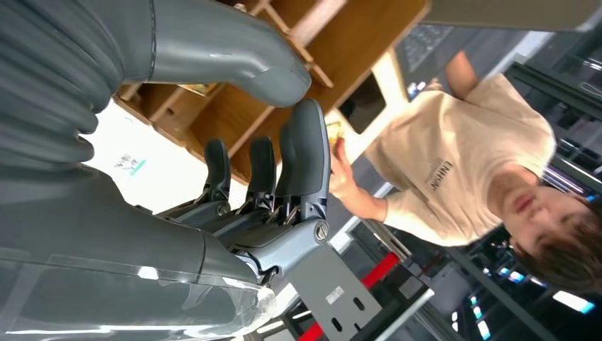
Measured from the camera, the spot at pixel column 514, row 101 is 823 millimeters away.
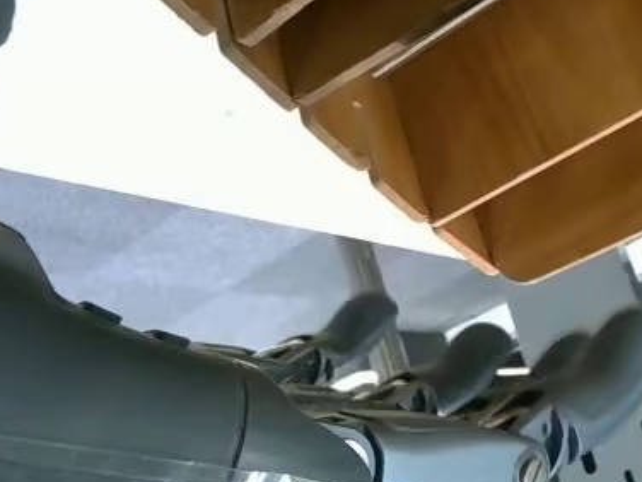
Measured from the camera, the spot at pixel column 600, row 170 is 194 millimeters away.
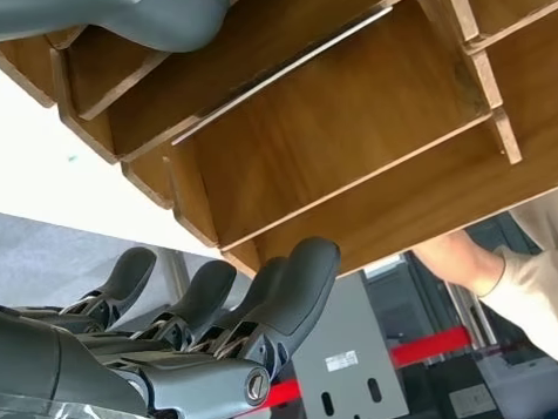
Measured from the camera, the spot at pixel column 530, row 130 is 170 millimeters away.
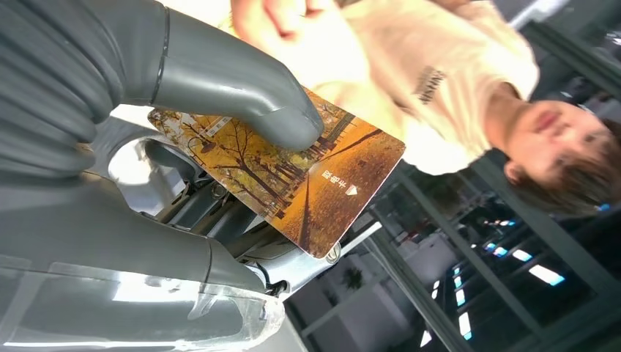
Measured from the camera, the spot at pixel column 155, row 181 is 1597 millimeters away.
